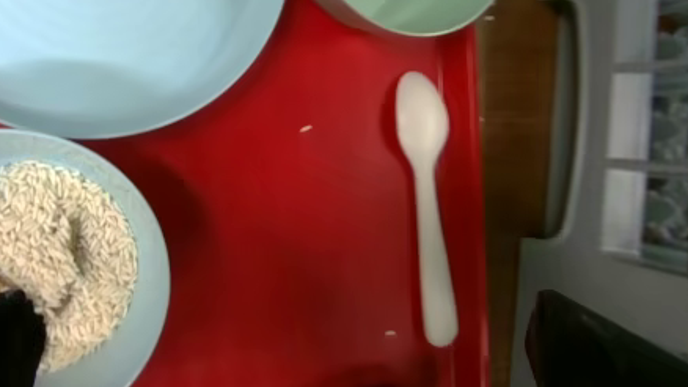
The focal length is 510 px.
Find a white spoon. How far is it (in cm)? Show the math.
Position in the image: (421, 114)
Endpoints: (420, 74), (433, 344)
Size in the image = sqrt((433 - 420)^2 + (344 - 74)^2) = 270 px
True size: about 15.5 cm
Depth = focal length * true size / size in the image = 510 * 15.5 / 270 = 29.3 cm
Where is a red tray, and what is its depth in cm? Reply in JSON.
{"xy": [278, 197], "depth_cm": 26.7}
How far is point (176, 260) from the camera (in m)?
0.25
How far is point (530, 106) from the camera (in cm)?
32.5
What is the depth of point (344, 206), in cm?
28.0
